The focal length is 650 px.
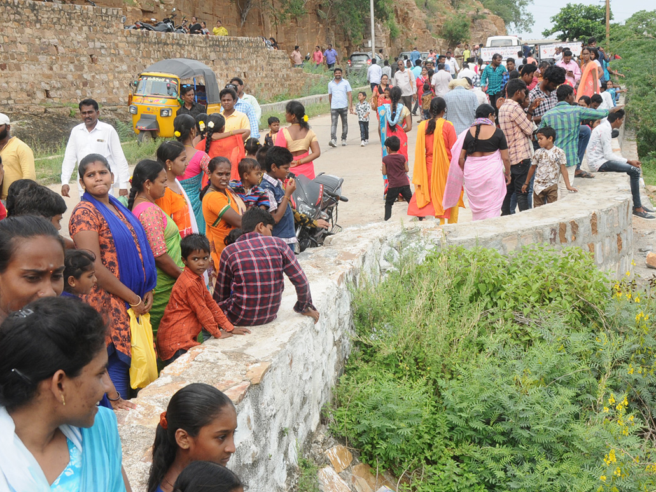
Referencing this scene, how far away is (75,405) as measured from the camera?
164 centimetres

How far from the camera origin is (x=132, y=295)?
325 centimetres

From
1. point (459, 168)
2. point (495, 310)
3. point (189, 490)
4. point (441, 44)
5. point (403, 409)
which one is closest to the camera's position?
point (189, 490)

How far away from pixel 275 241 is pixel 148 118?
13288 mm

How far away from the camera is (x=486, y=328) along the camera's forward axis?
5.15 metres

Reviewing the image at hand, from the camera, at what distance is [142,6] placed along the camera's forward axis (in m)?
27.2

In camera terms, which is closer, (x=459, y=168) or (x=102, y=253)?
(x=102, y=253)

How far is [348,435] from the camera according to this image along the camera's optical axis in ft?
13.0

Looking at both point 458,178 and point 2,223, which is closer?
point 2,223

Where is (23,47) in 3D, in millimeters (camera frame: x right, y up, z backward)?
(-7730, 5027, -16385)

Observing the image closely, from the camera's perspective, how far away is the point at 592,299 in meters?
5.37

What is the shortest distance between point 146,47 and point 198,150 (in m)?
16.8

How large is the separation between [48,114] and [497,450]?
15.5 meters

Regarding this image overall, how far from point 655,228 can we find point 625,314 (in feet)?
14.3

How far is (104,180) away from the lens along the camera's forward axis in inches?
132

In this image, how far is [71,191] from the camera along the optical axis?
11.3 m

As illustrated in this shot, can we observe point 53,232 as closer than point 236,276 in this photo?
Yes

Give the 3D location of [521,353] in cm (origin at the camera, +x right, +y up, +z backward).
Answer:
(141, -78, -477)

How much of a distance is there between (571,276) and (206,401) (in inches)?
158

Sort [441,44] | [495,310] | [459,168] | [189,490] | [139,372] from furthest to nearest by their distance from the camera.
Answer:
[441,44], [459,168], [495,310], [139,372], [189,490]

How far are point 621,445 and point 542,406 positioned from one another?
1.67ft

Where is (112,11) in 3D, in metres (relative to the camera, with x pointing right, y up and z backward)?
(-6.47, 7.05, -19.45)

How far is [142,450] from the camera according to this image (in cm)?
237
